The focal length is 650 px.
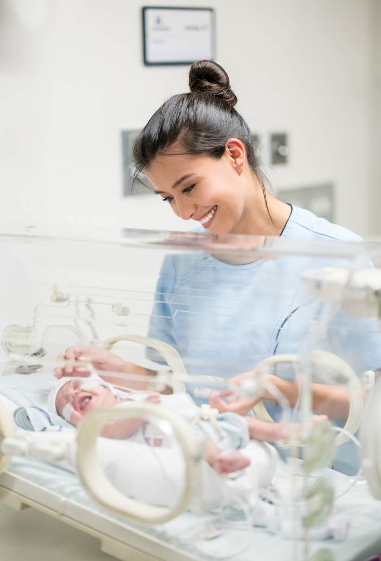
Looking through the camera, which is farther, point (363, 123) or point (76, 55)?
point (363, 123)

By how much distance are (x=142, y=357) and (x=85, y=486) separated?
257 mm

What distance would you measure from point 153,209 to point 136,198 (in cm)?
9

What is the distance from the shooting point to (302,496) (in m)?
0.83

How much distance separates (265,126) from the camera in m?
2.84

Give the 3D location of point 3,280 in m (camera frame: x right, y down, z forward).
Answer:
(-0.36, 0.00, 1.26)

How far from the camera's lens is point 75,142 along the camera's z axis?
2.21m

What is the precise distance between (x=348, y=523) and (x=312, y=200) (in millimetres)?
2401

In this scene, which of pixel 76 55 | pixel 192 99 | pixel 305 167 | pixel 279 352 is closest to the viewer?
pixel 279 352

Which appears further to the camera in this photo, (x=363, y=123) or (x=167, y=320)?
(x=363, y=123)

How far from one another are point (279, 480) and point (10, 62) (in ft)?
5.30

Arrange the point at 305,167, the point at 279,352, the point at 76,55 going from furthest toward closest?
1. the point at 305,167
2. the point at 76,55
3. the point at 279,352

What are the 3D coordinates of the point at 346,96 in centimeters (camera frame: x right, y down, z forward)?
(79, -93, 328)

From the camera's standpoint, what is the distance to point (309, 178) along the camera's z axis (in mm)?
3141

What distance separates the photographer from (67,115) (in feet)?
7.14

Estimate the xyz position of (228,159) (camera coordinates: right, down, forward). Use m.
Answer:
(0.08, -0.25, 1.31)

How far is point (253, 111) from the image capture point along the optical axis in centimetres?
279

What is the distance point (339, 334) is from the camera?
93cm

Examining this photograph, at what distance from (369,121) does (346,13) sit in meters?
0.57

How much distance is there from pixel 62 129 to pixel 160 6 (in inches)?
24.7

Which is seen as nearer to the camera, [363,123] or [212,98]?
[212,98]

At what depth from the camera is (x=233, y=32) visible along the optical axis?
2.66 metres

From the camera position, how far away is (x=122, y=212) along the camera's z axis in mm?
2385
